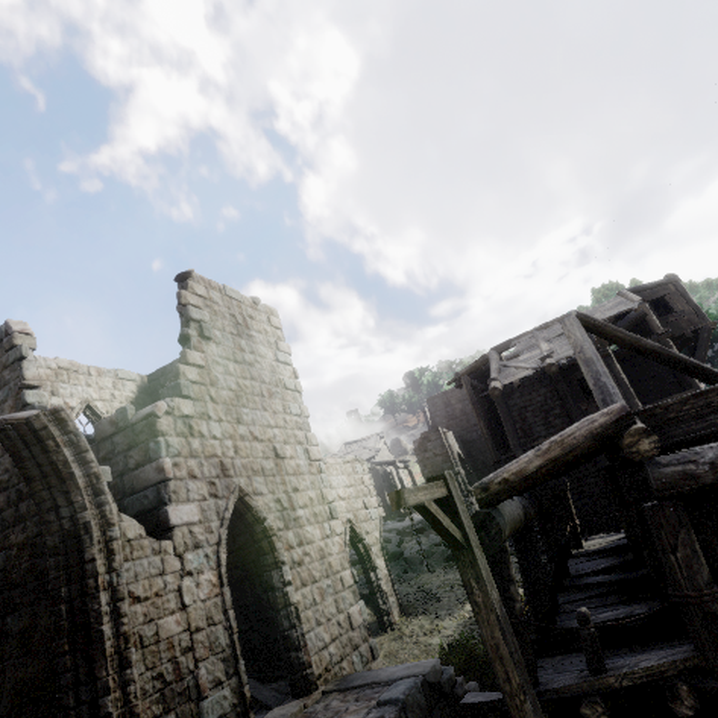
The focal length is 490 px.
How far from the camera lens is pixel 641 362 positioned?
82.2 feet

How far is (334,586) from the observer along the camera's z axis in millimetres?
11952

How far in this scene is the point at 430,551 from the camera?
2239 cm

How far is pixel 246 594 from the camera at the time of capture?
13735 mm

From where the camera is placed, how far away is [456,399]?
4725cm

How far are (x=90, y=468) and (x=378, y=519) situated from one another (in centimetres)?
1310

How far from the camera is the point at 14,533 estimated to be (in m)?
9.98

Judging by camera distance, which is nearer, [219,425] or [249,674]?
[219,425]

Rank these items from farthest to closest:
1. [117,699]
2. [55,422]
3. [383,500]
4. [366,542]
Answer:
[383,500] > [366,542] > [55,422] > [117,699]

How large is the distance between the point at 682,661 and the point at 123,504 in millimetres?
8583

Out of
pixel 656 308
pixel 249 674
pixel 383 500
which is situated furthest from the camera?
pixel 383 500

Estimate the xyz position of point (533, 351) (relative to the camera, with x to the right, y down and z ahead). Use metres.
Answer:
(8.46, -0.38, 24.62)

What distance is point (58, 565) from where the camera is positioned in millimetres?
6526

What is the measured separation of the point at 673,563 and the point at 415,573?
16.4 metres

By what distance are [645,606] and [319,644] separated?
20.4 ft

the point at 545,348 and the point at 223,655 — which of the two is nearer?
the point at 223,655

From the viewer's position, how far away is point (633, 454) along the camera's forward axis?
669 centimetres

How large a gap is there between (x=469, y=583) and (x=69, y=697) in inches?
206

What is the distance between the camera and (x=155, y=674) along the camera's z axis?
696cm

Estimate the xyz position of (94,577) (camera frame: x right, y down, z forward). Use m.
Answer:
(-3.67, 3.03, 6.58)

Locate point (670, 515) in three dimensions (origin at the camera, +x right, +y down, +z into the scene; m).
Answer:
(3.80, 1.92, 6.39)

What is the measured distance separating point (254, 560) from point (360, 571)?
32.1ft

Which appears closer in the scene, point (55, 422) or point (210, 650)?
point (55, 422)
